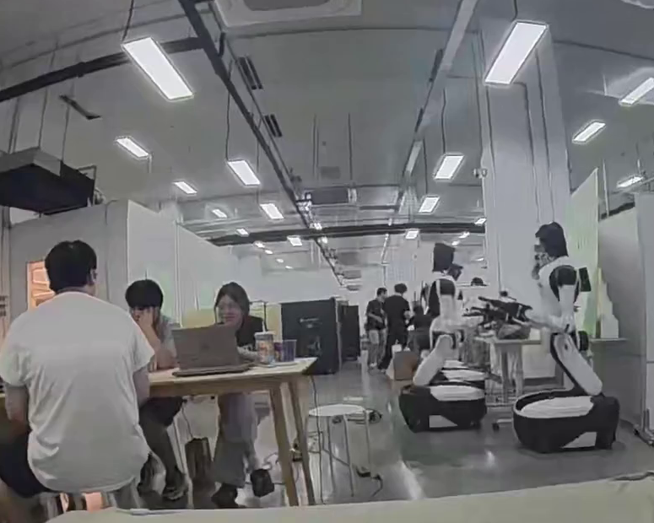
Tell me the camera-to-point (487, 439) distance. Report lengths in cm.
318 cm.
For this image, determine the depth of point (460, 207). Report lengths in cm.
801 cm.
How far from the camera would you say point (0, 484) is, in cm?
147 cm.
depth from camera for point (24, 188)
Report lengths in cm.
594 cm.
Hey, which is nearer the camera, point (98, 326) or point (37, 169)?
Point (98, 326).
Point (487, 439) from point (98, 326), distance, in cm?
277 cm.
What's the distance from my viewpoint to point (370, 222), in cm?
860 cm.
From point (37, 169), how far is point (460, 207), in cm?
645 cm.
